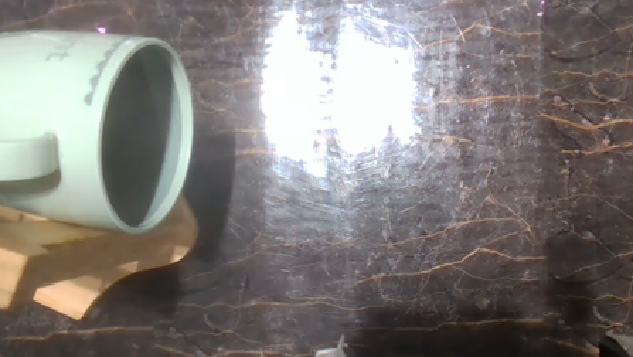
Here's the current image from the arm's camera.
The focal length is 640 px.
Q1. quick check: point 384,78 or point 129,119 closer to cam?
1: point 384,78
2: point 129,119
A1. 2

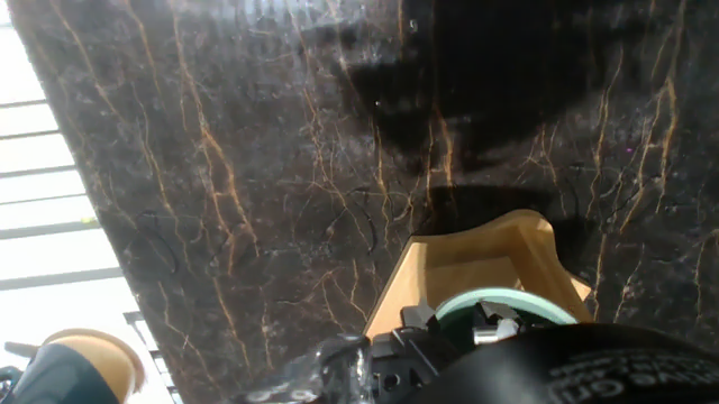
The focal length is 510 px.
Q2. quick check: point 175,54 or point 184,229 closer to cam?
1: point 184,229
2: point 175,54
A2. 2

